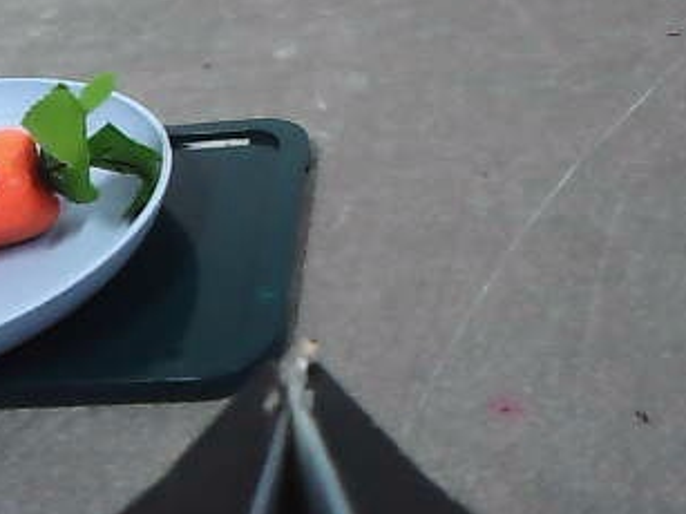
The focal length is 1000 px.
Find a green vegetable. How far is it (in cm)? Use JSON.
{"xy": [56, 119], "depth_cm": 33.7}
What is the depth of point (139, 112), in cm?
38.3
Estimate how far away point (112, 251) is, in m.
0.317
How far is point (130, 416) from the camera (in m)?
0.302
